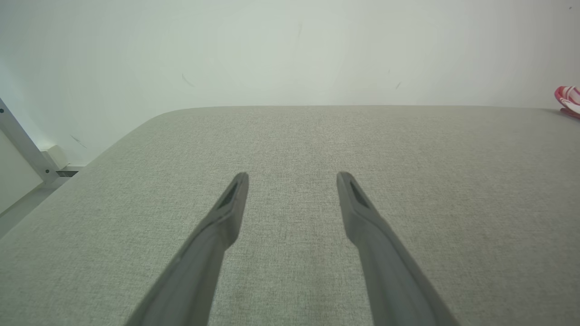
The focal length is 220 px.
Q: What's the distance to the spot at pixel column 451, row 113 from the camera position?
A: About 40.1 centimetres from the camera.
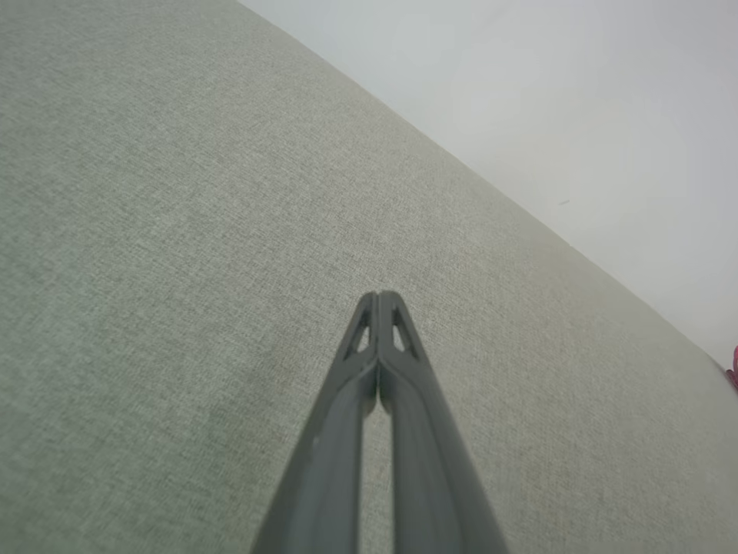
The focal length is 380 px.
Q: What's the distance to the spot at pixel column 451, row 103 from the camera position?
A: About 58.6 centimetres from the camera.
